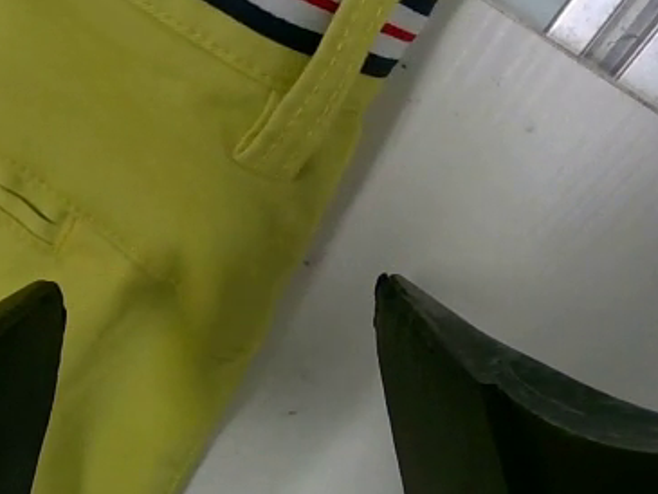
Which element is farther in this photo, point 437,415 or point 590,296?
point 590,296

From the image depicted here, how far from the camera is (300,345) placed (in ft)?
0.645

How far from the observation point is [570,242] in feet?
0.564

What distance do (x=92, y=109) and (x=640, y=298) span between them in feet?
0.434

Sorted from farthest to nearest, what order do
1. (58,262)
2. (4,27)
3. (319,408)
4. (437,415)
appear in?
(319,408) → (58,262) → (4,27) → (437,415)

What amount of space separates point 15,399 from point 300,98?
72 millimetres

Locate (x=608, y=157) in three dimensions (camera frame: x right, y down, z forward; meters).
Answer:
(0.061, -0.020, 0.163)

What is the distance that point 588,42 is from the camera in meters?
0.162

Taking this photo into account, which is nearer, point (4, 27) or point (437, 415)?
point (437, 415)

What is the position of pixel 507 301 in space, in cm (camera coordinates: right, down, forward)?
(4.3, 1.3, 18.0)

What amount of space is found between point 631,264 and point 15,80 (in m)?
0.147

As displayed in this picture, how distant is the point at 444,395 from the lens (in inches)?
4.02

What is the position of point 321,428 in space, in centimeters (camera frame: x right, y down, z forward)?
(-0.3, 5.1, 20.5)

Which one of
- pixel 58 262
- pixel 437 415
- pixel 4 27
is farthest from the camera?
pixel 58 262

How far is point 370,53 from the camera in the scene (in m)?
0.133

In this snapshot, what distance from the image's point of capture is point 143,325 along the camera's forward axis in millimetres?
178

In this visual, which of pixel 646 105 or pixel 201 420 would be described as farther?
pixel 201 420

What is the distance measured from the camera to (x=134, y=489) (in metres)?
0.208

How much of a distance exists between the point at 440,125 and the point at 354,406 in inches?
3.19

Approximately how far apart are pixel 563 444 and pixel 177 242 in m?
0.112

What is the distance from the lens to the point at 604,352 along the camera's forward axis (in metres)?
0.180

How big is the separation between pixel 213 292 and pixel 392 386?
53 millimetres

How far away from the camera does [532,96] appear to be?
162mm
